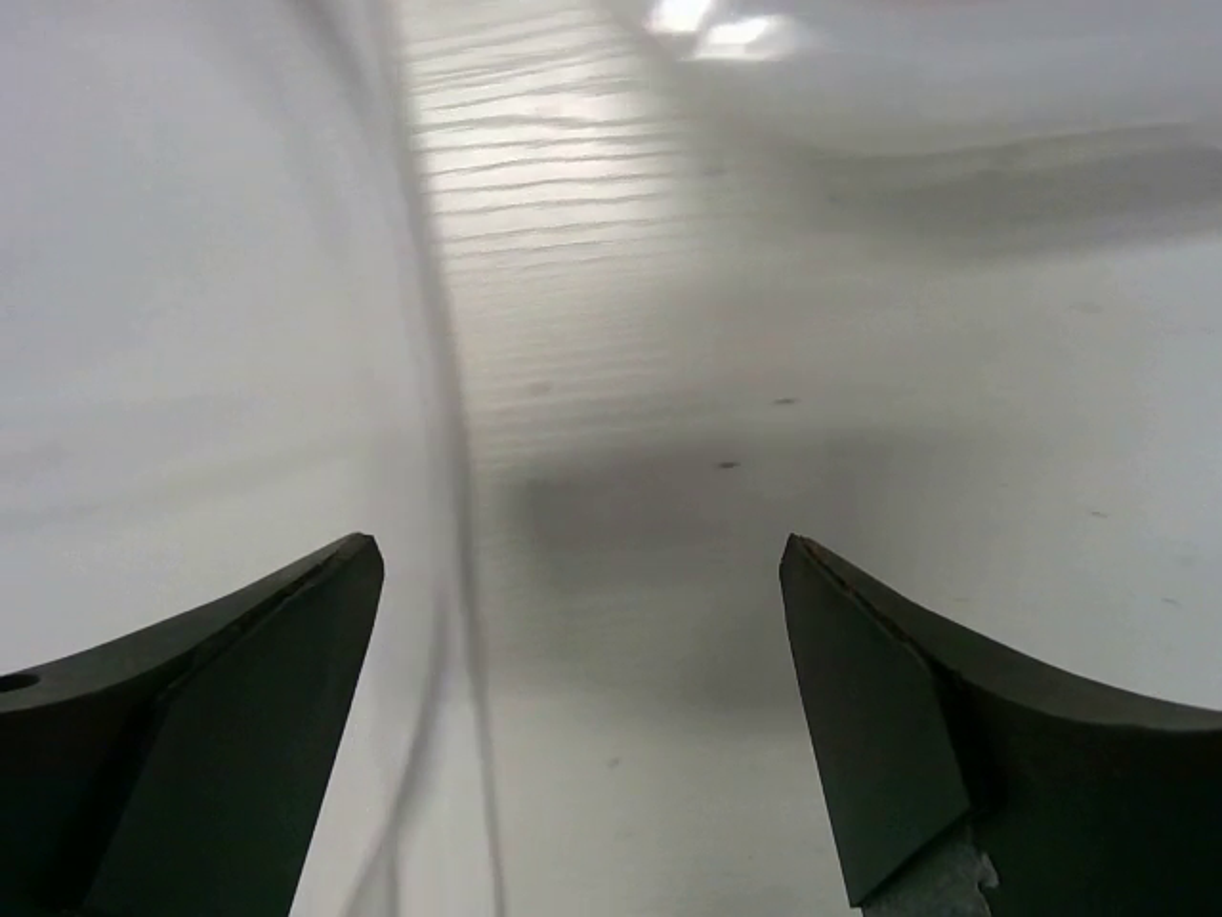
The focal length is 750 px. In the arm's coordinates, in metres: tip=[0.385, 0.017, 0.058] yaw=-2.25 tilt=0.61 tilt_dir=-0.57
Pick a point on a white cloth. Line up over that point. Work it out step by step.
White cloth: pixel (226, 392)
Where the gripper would land: (603, 479)
Error right in the picture ≈ -0.102 m
Error up in the picture ≈ 0.022 m
Picture right, in the arm's axes = (cos(yaw), sin(yaw)) = (cos(-2.25), sin(-2.25)) = (-0.628, -0.778)
Picture up, in the arm's axes = (-sin(yaw), cos(yaw)) = (0.778, -0.628)
Move = error right × picture right + error up × picture up = -0.102 × (-0.628, -0.778) + 0.022 × (0.778, -0.628) = (0.081, 0.066) m
New position = tip + move = (0.385, 0.017) + (0.081, 0.066) = (0.466, 0.083) m
Length of the move = √(0.081² + 0.066²) = 0.104 m
Lined up before the move (within 0.02 m)? 0.104 ≥ 0.02, so no
